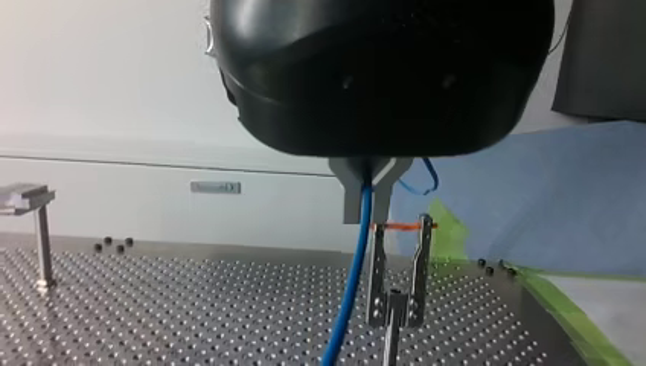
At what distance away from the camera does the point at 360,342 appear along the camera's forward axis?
432mm

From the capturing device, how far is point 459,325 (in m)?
0.48

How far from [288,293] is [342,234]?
608 millimetres

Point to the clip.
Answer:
(419, 278)

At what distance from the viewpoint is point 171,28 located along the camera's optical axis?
1266mm

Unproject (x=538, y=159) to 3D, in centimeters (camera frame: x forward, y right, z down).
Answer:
(101.5, 45.9, -8.3)

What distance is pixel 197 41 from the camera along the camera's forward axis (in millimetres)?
1278

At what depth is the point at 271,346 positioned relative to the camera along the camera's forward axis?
418 millimetres

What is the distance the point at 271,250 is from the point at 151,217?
584mm

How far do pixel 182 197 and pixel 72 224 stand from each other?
10.95 inches

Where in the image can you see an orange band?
[396, 227]

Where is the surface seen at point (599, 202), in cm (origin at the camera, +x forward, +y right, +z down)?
(89.4, 52.2, 0.9)

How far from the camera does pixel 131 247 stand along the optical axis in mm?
634

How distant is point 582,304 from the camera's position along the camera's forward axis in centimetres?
55.3

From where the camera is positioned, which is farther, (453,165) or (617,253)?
(453,165)

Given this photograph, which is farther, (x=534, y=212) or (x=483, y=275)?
(x=534, y=212)

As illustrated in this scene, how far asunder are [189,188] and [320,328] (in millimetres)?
748

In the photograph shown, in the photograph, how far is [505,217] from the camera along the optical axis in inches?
35.70

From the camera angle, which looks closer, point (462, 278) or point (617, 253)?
point (462, 278)
